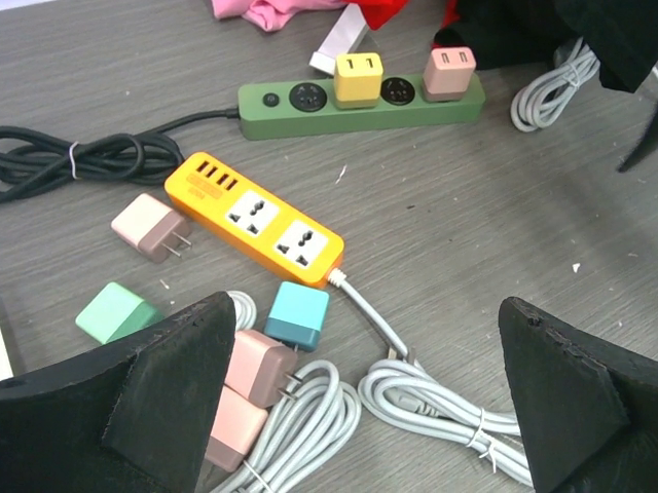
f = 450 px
### Considering only the image, should the pink plug near column 449, row 71 be slid left or right to align with the gripper?
[A] left
[B] right
[A] left

### Is the yellow plug near column 359, row 78 too far for the gripper's fingertips, given they can travel 54 cm at most?
[A] Yes
[B] No
[B] No

### Hey, how would you shift the green strip near column 361, row 118 so it ends up where the pink plug near column 449, row 71 is? Use the camera's left/right, up/down and forward/back.
[A] 8.2 cm left; 3.5 cm up; 3.1 cm back
[B] 8.2 cm right; 3.5 cm down; 3.1 cm back
[C] 8.2 cm right; 3.5 cm up; 3.1 cm back
[D] 8.2 cm left; 3.5 cm down; 3.1 cm back
[C] 8.2 cm right; 3.5 cm up; 3.1 cm back

